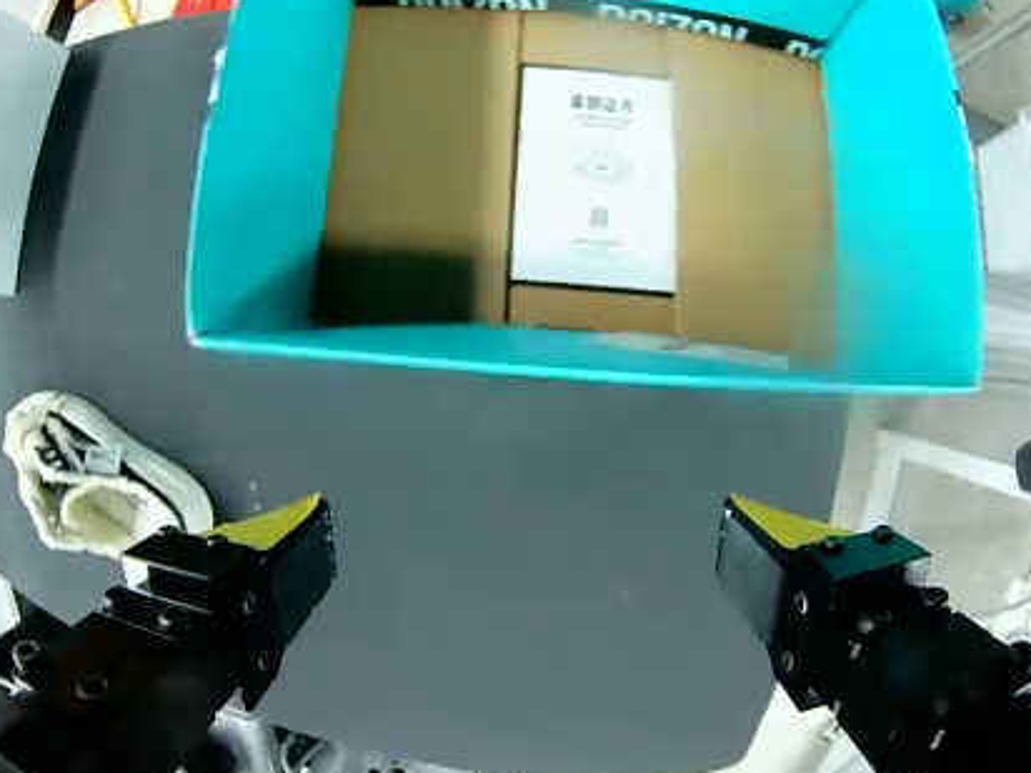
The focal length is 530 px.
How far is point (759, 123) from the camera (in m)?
0.358
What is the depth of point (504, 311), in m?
0.362
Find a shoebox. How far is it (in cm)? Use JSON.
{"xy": [514, 143], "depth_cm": 36.4}
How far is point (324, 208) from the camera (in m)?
0.355
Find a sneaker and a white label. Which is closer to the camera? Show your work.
Sneaker: pixel (96, 491), depth ≈ 32.5 cm
White label: pixel (596, 168), depth ≈ 36.2 cm
Compare the depths: 32.5 < 36.2
Answer: sneaker
